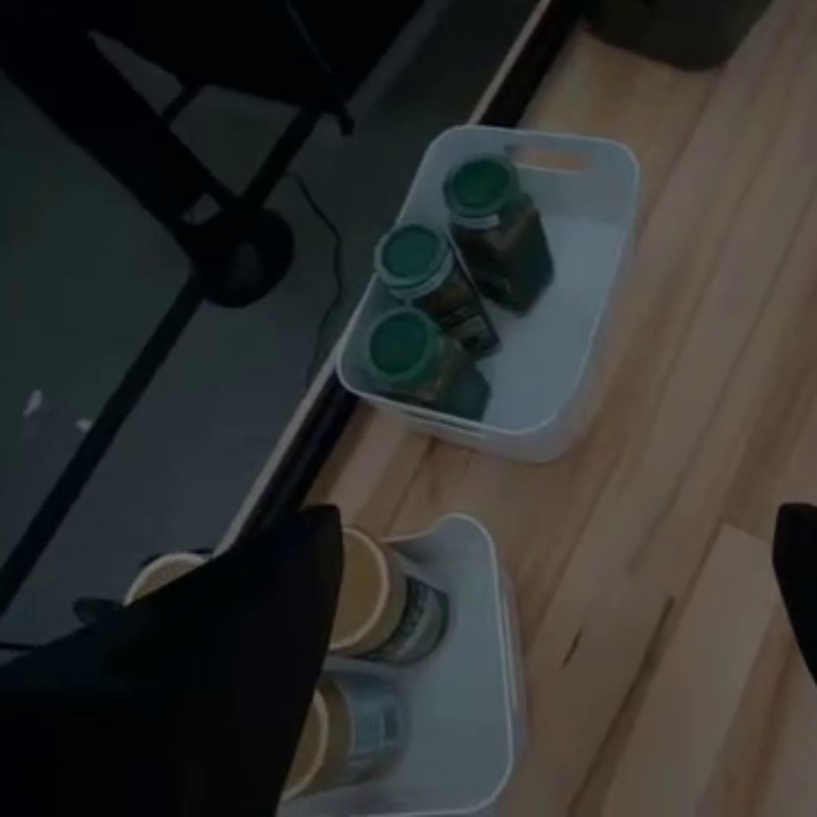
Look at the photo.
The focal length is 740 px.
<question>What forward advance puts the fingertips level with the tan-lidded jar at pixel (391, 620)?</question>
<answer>19.3cm</answer>
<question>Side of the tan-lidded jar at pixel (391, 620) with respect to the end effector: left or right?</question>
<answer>Left</answer>
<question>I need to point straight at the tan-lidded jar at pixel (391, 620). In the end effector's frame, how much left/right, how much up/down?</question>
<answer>Left 6.1cm, down 15.2cm</answer>
